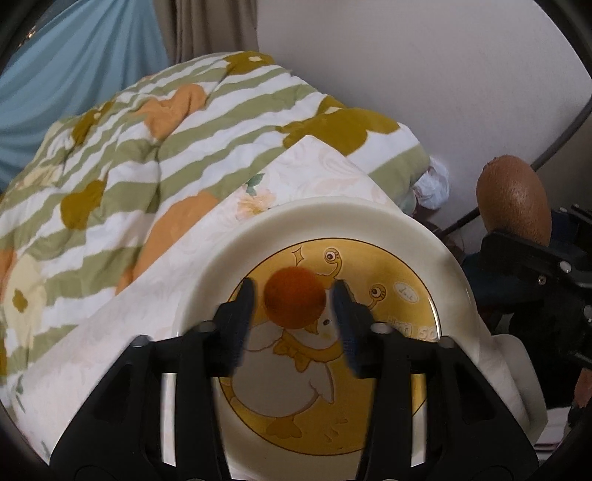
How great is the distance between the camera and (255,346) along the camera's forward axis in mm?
131

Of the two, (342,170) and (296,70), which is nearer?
(342,170)

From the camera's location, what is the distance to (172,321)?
13.9 centimetres

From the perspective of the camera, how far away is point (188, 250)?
0.18 meters

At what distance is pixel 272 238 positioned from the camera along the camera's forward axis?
14.9 centimetres

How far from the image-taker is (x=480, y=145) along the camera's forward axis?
1.347 ft

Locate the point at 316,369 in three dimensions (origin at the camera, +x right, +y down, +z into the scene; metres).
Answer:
(0.014, 0.092, 0.126)

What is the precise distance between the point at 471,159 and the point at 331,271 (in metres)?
0.58

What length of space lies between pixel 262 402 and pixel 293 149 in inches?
8.11

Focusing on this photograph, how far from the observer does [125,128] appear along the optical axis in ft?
1.42

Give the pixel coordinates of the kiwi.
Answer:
[513, 200]

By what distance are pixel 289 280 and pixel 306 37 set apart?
2.935ft

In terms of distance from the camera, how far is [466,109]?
0.39 m

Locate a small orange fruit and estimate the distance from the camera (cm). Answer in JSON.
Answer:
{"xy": [295, 298], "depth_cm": 11.5}

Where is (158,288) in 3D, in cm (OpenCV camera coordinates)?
(-11.0, 5.0, 15.6)

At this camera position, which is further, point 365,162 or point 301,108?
point 301,108

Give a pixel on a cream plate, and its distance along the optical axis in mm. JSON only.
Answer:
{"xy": [307, 218], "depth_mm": 150}

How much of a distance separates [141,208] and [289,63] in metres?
0.84

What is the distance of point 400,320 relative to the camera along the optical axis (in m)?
0.14
